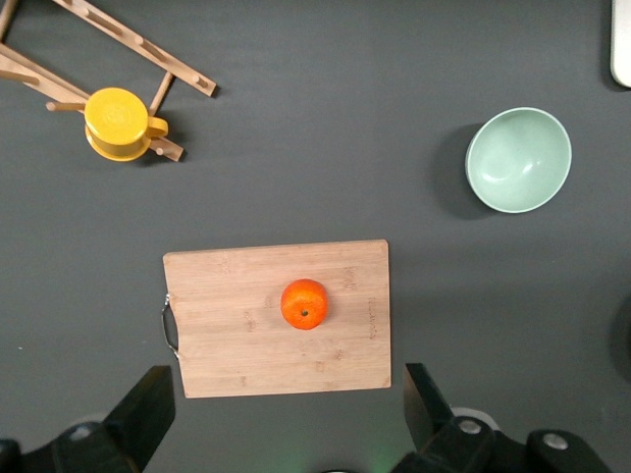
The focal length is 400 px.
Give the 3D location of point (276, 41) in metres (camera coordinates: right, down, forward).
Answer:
(-0.052, -0.263, 0.532)

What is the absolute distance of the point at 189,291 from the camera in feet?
1.939

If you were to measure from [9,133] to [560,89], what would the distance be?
774mm

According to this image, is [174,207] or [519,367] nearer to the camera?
[174,207]

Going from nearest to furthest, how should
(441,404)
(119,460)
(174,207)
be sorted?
(119,460)
(441,404)
(174,207)

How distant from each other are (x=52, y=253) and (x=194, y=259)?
22.0cm

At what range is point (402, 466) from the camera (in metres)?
0.084

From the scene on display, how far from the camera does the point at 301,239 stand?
1.923 feet

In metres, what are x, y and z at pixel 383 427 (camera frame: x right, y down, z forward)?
(0.113, 0.317, 0.649)

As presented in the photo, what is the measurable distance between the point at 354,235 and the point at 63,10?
49.7cm

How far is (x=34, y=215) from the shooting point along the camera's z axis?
0.580 metres

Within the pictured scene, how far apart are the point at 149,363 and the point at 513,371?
0.585 metres

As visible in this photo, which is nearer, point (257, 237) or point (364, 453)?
point (257, 237)

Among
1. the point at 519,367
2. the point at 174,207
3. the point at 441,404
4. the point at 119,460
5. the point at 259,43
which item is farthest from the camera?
the point at 519,367

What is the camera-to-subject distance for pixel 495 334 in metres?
0.616

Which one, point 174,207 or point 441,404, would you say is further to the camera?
point 174,207

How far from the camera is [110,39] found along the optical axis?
1.742 ft

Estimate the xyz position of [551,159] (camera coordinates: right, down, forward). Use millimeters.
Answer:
(316, -103, 526)

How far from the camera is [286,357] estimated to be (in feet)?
2.010

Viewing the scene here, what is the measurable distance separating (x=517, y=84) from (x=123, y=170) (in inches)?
22.29

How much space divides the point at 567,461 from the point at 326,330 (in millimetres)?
523

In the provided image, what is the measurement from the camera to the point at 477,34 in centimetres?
52.9

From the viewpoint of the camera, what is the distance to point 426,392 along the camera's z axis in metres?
0.126
